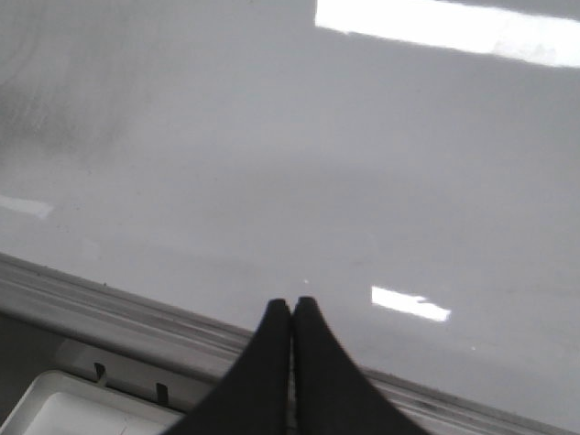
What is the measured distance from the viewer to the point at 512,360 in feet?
0.490

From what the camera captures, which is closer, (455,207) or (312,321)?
(312,321)

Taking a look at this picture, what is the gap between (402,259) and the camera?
155 millimetres

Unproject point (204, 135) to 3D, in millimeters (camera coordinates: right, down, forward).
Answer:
(-32, -31, 166)

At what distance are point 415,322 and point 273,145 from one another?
0.080 m

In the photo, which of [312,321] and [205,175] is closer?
[312,321]

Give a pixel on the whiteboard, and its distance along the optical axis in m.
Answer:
[273,163], 0.163 m

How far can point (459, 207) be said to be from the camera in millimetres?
155

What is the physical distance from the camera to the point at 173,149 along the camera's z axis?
166mm

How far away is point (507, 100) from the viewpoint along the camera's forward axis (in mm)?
156

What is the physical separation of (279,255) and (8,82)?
0.124m

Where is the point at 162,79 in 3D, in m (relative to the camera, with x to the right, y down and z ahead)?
(-0.048, -0.052, 0.169)

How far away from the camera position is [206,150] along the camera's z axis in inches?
6.51

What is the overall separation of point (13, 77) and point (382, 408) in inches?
7.14

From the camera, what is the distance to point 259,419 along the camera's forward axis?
6.5 cm

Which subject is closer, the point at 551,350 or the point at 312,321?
the point at 312,321

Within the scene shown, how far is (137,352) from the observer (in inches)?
6.12

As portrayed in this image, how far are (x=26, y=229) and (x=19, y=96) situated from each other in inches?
2.03
